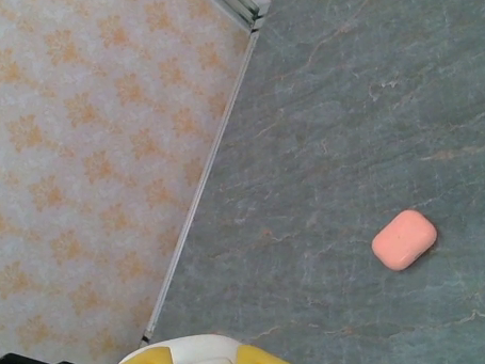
<question>Please estimate the real-world length of the pink case at pixel (408, 237), taking its longest visible dimension. (Unit: m) Roughly is fine.</question>
<answer>I'd put the pink case at pixel (408, 237) at 0.06 m.</answer>
<question>How wide does the hand have to open to take the pink case at pixel (408, 237), in m? Roughly is fine.</question>
<answer>0.04 m or so.</answer>
<question>Could you estimate how far the pink case at pixel (408, 237) is from the camera, in m? Roughly is fine.</question>
<answer>About 0.41 m from the camera.</answer>
